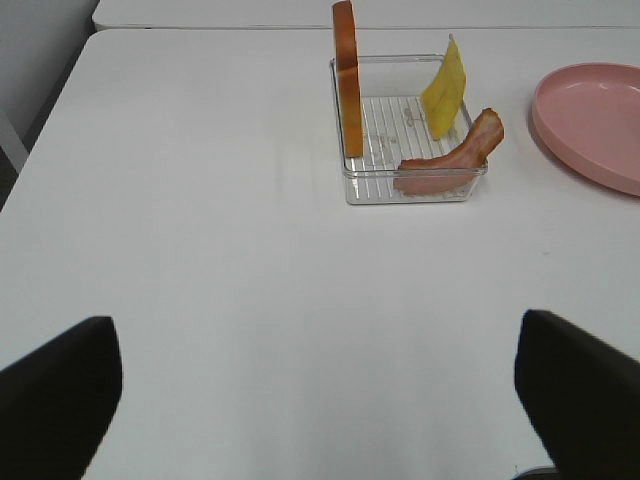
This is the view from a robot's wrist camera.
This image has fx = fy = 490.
Find how much deeper pixel (314, 130) is than pixel (302, 230) in this image. Report lengths in inches.
3.7 inches.

How far off is pixel (98, 50) from pixel (79, 391)? Report lengths in inches.
25.6 inches.

Which has the larger distance to the camera, pixel (79, 391) or pixel (364, 186)?
Pixel (364, 186).

